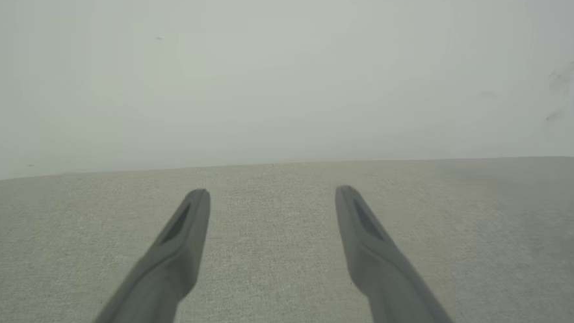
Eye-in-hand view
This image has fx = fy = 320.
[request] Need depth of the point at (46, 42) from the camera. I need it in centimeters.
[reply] 51.2
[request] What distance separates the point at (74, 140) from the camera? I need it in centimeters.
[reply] 58.6
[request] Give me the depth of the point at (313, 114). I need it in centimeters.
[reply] 63.1
